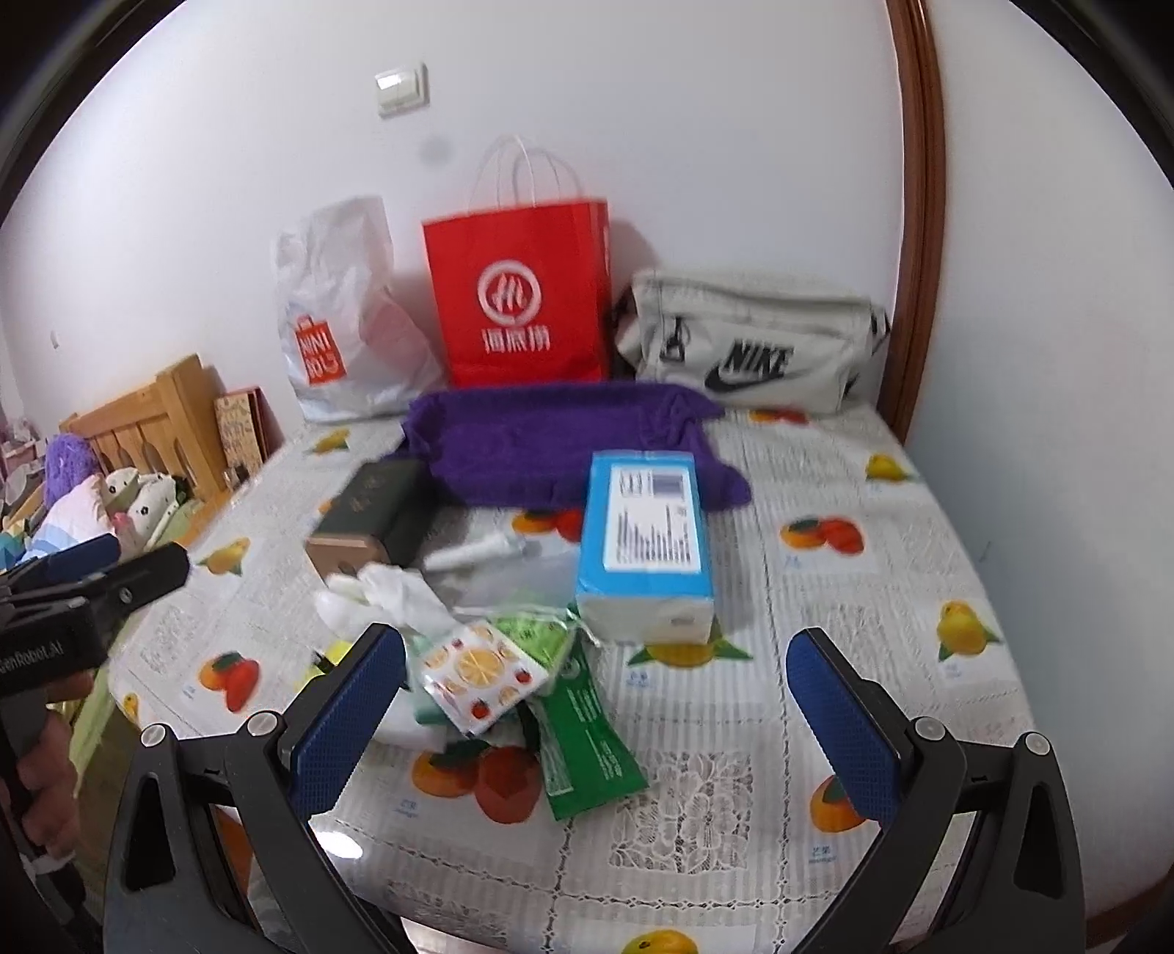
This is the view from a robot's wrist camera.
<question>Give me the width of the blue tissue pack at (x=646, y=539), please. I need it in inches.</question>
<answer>For the blue tissue pack at (x=646, y=539), the width is 3.5 in.</answer>
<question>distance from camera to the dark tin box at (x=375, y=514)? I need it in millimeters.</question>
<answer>The dark tin box at (x=375, y=514) lies at roughly 342 mm from the camera.</answer>
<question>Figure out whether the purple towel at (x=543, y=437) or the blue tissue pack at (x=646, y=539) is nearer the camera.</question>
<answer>Between the blue tissue pack at (x=646, y=539) and the purple towel at (x=543, y=437), the one closer to the camera is the blue tissue pack.</answer>
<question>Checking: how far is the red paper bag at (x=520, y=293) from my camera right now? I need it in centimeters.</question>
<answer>Seen from the camera, the red paper bag at (x=520, y=293) lies at a depth of 53.9 cm.</answer>
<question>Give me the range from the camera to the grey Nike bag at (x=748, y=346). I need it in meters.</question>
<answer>The grey Nike bag at (x=748, y=346) is at a depth of 0.526 m.</answer>
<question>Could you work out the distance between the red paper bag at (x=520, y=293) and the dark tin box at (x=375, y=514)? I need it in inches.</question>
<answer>Measured point to point, the red paper bag at (x=520, y=293) and the dark tin box at (x=375, y=514) are 13.8 in apart.</answer>
